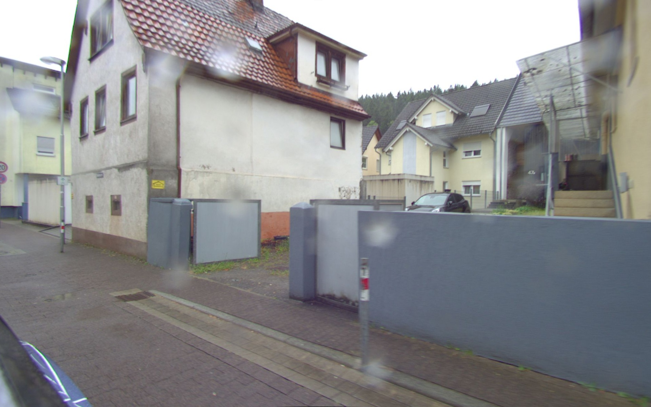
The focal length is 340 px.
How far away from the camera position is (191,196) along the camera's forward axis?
896cm

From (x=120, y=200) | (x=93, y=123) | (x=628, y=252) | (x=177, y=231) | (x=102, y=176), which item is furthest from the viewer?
(x=93, y=123)

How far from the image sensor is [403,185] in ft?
52.4

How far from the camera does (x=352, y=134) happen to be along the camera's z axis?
13.8m

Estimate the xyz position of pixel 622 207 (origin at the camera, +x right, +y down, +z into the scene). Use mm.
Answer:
(5987, 93, 6711)

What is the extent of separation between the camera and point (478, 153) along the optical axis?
87.5ft

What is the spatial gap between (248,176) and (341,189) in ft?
14.2

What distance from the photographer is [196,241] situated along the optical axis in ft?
25.7

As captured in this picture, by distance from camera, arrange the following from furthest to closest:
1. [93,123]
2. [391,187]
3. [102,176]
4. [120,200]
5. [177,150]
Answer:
[391,187] > [93,123] > [102,176] > [120,200] > [177,150]

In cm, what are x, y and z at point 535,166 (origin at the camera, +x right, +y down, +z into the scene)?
(1518, -246, 2391)

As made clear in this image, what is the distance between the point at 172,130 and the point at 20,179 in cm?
2353

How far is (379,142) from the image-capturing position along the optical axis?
108ft

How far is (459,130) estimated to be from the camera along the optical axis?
27.4m

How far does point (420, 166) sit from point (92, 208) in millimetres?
21826

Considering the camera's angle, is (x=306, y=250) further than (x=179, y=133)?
Yes

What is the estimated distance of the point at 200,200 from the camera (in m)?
9.13

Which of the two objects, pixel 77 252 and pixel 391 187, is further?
pixel 391 187

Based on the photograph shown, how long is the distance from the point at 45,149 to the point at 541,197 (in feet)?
110

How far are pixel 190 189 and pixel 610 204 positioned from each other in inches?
384

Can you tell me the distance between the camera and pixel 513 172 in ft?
85.2

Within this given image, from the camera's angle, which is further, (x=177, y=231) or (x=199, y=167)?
(x=199, y=167)

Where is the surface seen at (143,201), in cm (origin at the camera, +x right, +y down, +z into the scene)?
(-438, -1, 836)

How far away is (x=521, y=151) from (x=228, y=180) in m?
24.9
